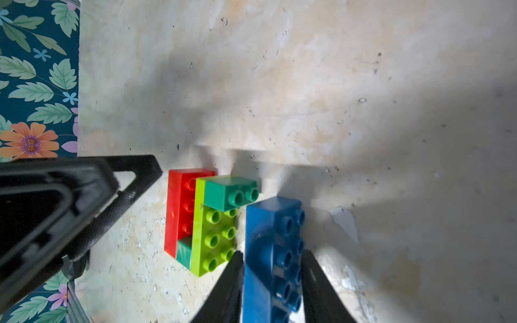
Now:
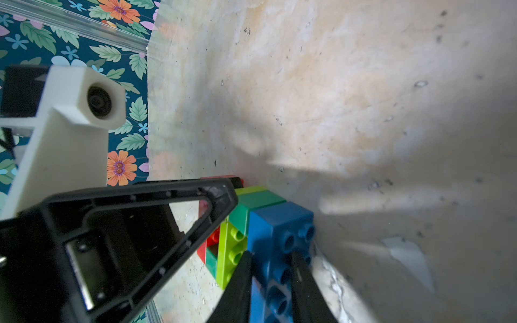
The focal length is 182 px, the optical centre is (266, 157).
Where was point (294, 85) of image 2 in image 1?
[268, 83]
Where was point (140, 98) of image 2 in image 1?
[66, 60]
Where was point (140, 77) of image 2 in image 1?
[68, 35]
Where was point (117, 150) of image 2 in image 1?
[28, 122]
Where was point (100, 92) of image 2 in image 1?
moved
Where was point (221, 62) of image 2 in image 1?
[191, 44]
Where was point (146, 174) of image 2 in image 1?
[73, 154]
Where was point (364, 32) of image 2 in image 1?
[329, 52]
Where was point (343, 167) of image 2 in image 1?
[305, 156]
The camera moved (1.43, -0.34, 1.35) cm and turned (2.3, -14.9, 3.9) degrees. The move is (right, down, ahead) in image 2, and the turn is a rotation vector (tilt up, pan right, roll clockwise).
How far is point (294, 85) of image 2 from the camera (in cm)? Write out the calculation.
Match in image 1: (268, 83)
Lens distortion: small
Without the rotation = (268, 83) rotated by (-2.3, 14.9, -3.9) degrees = (311, 87)
Parallax in x = 311 - 294 = 17 px
Pixels from centre = 311 - 266 = 45 px
Depth = (focal length * move right - pixels from centre * move ahead) / parallax = (182 * 1.43 - 45 * 1.35) / 17 = (260.26 - 60.75) / 17 = 199.51 / 17 = 11.7 cm
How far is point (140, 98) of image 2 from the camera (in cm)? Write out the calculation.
Match in image 1: (66, 60)
Lens distortion: small, but non-square pixels can throw off triangulation
Depth: about 61.5 cm
